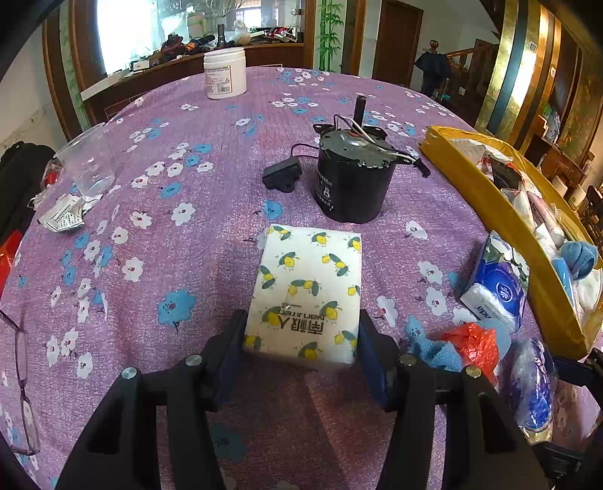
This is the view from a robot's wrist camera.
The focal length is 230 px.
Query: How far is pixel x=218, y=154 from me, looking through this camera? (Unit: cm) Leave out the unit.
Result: 23.4
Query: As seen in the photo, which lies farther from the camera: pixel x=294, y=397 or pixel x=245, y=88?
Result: pixel x=245, y=88
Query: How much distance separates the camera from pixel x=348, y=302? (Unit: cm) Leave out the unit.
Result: 10.7
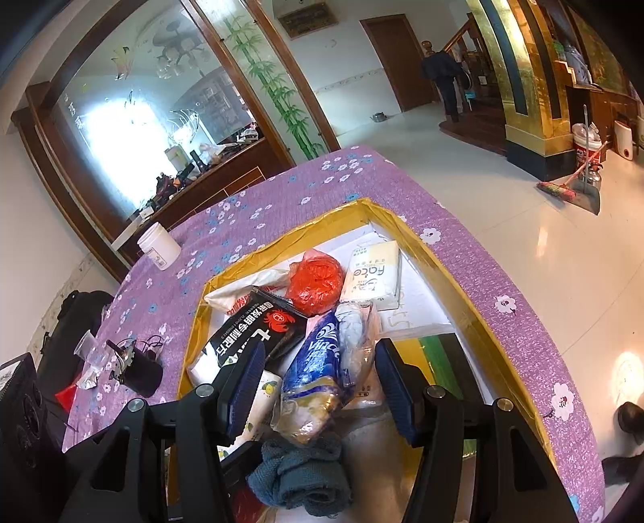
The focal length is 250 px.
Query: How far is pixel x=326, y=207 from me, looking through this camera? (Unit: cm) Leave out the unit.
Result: 38.8
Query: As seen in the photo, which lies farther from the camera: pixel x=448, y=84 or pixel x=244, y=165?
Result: pixel x=448, y=84
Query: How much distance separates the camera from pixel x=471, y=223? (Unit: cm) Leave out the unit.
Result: 121.6
